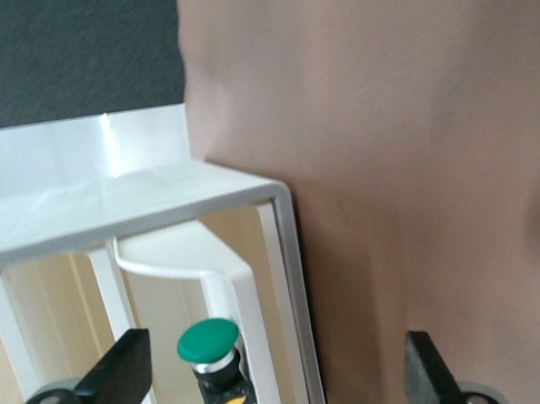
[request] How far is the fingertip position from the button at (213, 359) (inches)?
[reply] About 4.7 inches.
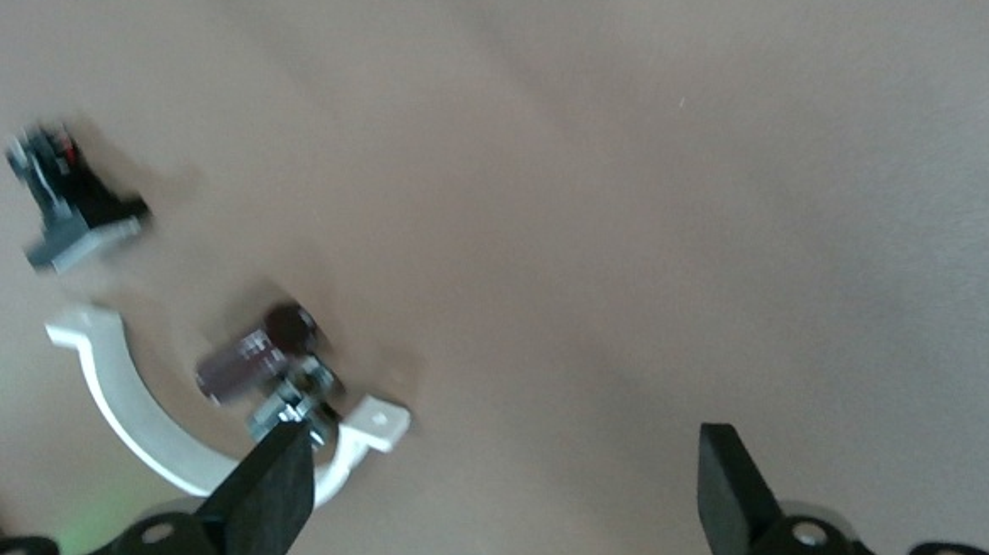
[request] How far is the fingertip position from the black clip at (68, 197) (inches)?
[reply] About 10.8 inches.
